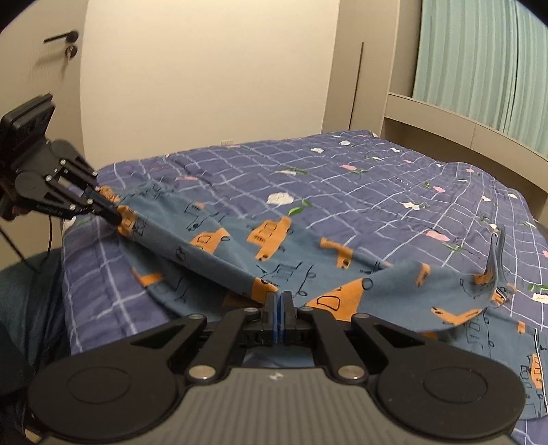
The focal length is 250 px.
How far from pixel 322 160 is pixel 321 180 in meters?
0.17

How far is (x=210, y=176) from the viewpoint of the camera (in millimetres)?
491

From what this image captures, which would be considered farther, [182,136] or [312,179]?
[182,136]

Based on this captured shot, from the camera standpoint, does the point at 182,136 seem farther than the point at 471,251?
Yes

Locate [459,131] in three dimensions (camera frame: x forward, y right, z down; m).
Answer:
(1.270, 1.220, -0.705)

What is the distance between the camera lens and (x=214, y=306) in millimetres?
217

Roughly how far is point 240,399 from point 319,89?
220.8 cm

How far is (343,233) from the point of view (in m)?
0.36

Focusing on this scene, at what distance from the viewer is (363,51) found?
1508 millimetres

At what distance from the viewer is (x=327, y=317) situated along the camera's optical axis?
0.09m

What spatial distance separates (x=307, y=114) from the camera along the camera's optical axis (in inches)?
74.39

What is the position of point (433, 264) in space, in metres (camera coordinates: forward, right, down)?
(0.295, 0.211, 0.036)

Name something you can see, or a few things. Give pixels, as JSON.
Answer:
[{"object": "door", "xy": [45, 68]}]

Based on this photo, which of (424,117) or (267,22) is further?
(424,117)

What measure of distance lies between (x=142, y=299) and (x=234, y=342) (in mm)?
188

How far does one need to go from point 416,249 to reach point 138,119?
1.41 m

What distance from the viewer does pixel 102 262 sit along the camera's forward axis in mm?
249

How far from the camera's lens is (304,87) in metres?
1.73
